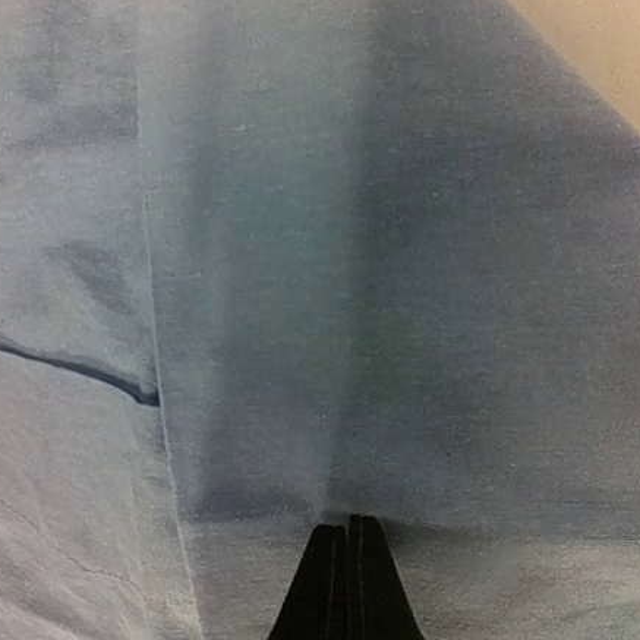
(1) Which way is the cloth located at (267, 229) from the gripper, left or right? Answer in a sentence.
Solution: Relative to the gripper, the cloth located at (267, 229) is on the left.
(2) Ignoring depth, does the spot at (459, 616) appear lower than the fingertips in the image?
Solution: Yes.
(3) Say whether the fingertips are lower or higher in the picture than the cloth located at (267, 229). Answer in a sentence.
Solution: In the picture, the fingertips appear lower than the cloth located at (267, 229).
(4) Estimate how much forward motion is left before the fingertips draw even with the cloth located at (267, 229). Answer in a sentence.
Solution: In the pointing direction, the distance still to close between the jaws and the cloth located at (267, 229) is 3.1 centimetres.
